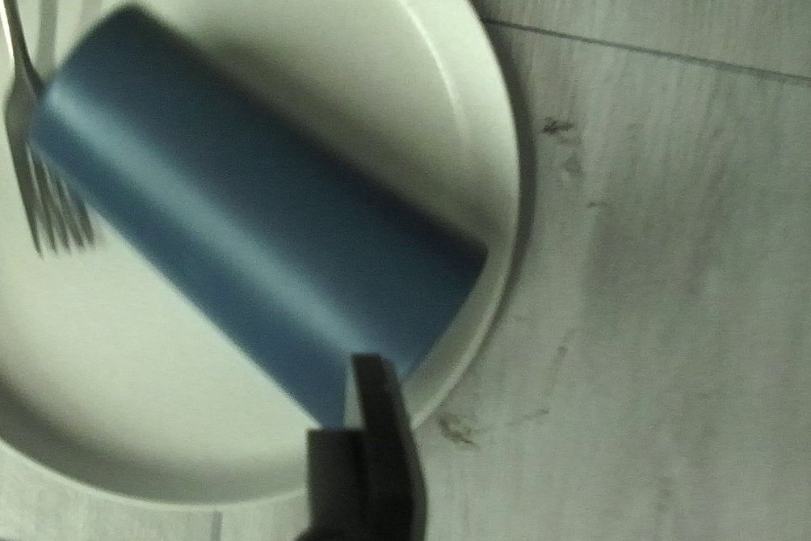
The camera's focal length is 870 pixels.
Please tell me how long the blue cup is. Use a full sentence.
The span of the blue cup along its longest direction is 149 mm.
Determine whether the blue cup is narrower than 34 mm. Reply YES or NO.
NO
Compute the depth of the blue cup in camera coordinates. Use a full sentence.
Along the camera's viewing axis, the blue cup is 282 mm out.
